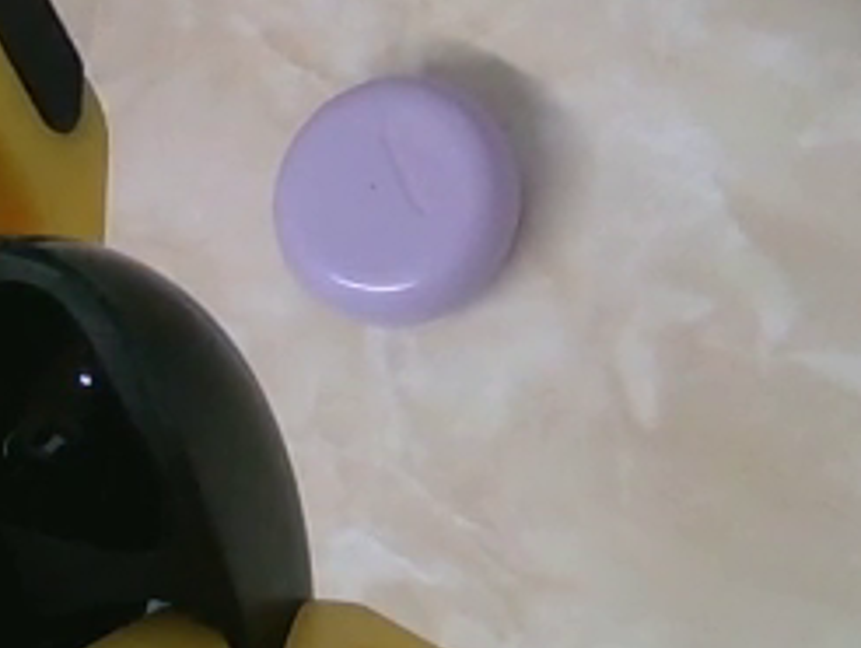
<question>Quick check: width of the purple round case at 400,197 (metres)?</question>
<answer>0.049 m</answer>
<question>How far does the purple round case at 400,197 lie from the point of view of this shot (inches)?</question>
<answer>10.3 in</answer>
